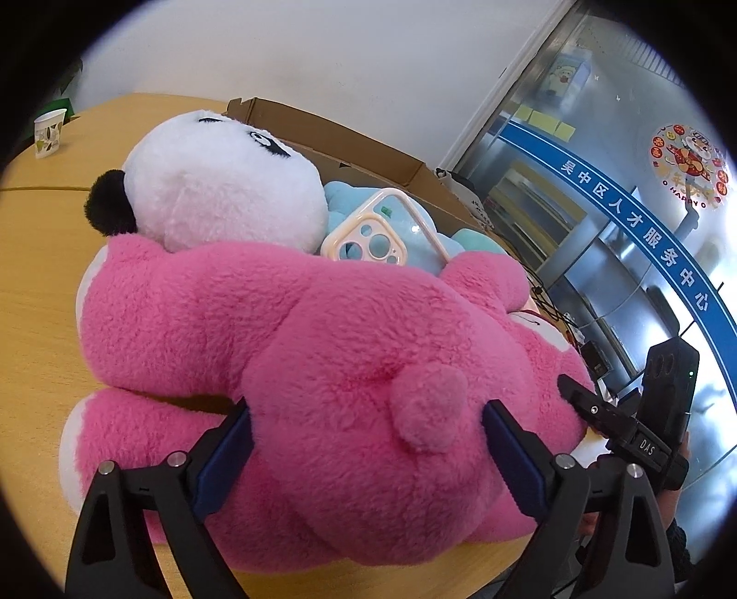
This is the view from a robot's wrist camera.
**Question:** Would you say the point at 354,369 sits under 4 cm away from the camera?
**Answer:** No.

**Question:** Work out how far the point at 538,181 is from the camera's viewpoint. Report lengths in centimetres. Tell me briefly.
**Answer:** Seen from the camera, the point at 538,181 lies at a depth of 82.0 cm.

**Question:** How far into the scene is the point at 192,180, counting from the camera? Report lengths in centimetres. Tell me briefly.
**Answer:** Measured from the camera, the point at 192,180 is 10.6 cm away.

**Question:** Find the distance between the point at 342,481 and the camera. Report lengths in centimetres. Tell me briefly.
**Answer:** The point at 342,481 is at a depth of 7.8 cm.

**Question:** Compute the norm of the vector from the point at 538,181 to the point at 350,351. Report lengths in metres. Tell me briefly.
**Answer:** The Euclidean distance from the point at 538,181 to the point at 350,351 measures 1.096 m.

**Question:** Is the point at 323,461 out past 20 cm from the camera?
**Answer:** No.

